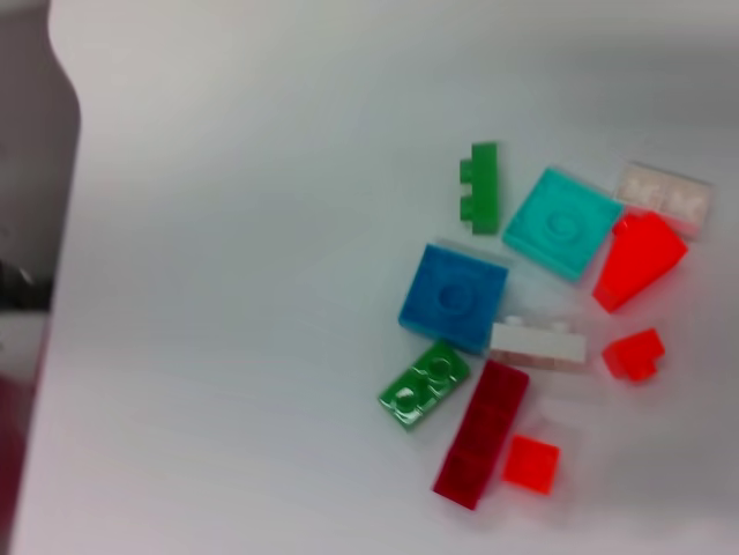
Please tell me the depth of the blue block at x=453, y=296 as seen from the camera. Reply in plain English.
The blue block at x=453, y=296 sits about 24.7cm away.
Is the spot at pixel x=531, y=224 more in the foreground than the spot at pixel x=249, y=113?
yes
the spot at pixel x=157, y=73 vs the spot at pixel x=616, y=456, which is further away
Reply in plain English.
I think the spot at pixel x=157, y=73.
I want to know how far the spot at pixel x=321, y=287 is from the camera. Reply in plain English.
The spot at pixel x=321, y=287 sits about 26.7cm away.
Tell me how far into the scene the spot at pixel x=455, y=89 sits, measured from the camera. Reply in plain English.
It's 29.3cm away.
